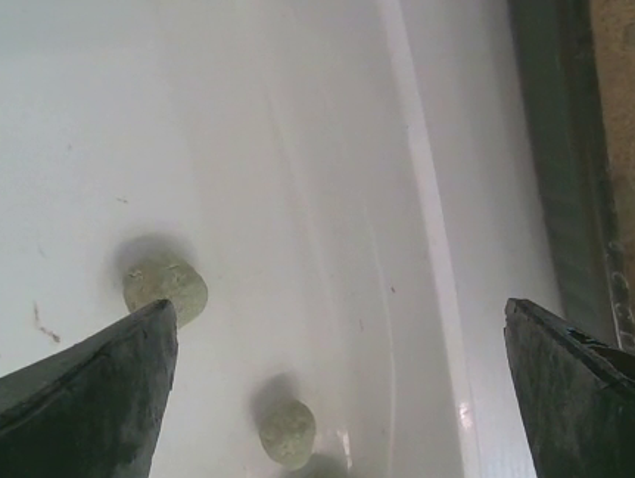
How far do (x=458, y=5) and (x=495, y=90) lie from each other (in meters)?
0.046

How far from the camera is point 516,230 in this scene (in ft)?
1.006

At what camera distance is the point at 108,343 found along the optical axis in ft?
0.375

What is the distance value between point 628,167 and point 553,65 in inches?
2.21

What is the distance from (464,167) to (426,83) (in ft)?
0.154

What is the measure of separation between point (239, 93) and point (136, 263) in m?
0.083

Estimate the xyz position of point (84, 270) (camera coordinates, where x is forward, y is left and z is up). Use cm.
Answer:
(23.6, 9.4, -1.3)

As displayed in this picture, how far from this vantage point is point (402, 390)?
0.825 ft

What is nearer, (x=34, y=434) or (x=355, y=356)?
(x=34, y=434)

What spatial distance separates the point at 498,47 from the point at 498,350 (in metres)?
0.162

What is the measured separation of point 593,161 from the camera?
0.811ft

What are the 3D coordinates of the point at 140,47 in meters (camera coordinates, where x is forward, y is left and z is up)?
(0.228, 0.069, 0.075)

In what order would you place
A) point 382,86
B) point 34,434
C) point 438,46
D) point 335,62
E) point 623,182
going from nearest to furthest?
point 34,434 < point 382,86 < point 335,62 < point 623,182 < point 438,46

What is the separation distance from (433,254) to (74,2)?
0.534 feet

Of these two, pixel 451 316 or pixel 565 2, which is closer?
pixel 451 316

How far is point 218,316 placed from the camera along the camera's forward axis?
25.8 centimetres

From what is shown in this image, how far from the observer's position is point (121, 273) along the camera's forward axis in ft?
0.790

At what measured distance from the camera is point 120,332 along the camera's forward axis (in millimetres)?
122

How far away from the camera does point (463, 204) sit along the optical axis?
0.292 m

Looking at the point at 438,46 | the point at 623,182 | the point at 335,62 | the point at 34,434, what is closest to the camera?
the point at 34,434

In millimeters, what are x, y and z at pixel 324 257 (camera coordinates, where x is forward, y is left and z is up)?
(267, -4, -9)

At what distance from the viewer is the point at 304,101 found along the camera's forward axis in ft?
0.795

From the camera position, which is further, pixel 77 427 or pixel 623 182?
pixel 623 182
